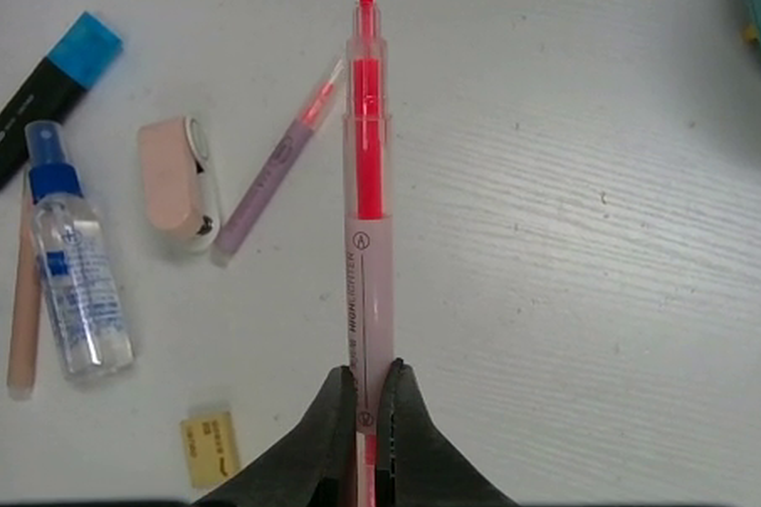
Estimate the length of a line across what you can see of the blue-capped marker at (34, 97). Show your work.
True size: about 2.7 cm
Endpoints: (20, 85), (61, 120)
Apparent size = sqrt((61 - 20)^2 + (120 - 85)^2) = 54 px
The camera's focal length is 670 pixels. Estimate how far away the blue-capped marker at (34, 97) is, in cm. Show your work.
Distance from the camera = focal length * true size / apparent size = 670 * 2.7 / 54 = 33.5 cm
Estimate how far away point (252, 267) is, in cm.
33.5
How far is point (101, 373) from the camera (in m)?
0.321
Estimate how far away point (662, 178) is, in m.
0.328
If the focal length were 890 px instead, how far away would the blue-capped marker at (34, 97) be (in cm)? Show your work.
Distance from the camera = focal length * true size / apparent size = 890 * 2.7 / 54 = 44.5 cm
